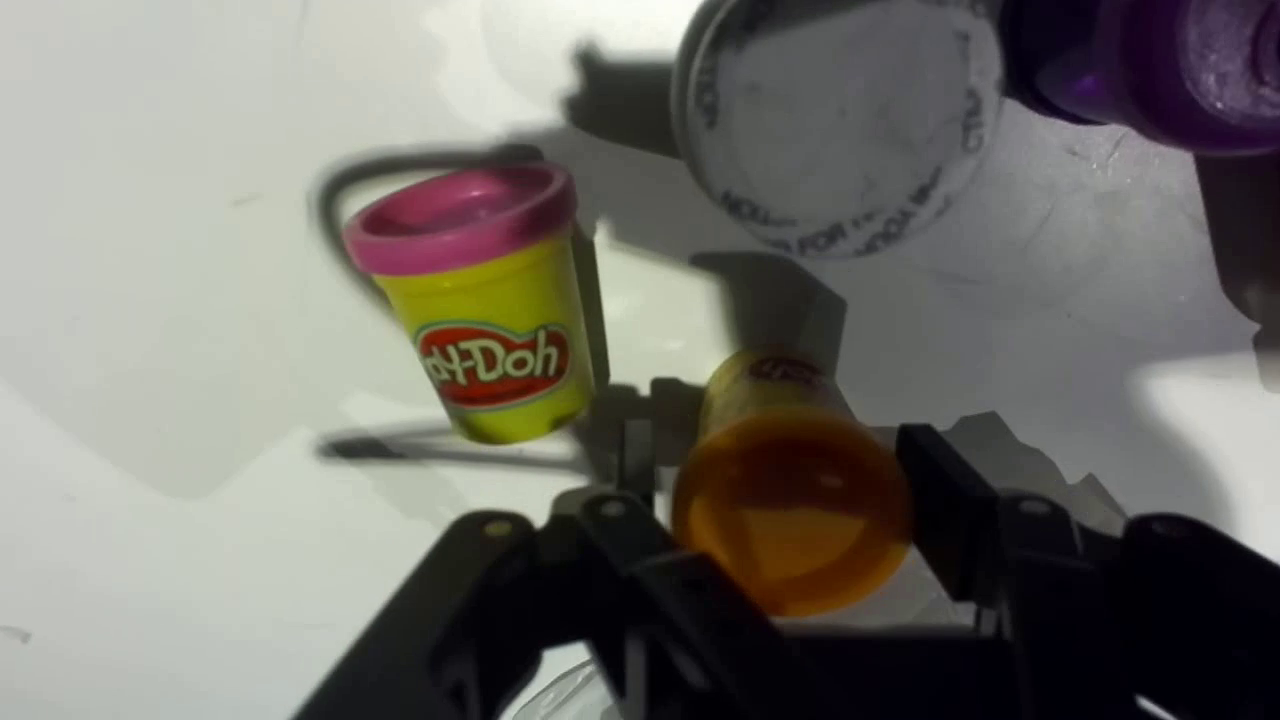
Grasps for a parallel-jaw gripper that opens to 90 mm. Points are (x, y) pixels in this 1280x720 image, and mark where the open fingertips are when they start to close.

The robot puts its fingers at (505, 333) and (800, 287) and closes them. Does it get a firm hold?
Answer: No

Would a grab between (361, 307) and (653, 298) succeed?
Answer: Yes

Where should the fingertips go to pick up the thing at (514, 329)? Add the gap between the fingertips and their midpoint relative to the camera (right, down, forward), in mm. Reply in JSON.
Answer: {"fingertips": [[335, 176], [629, 413]], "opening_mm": 90, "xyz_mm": [-38, -16, 179]}

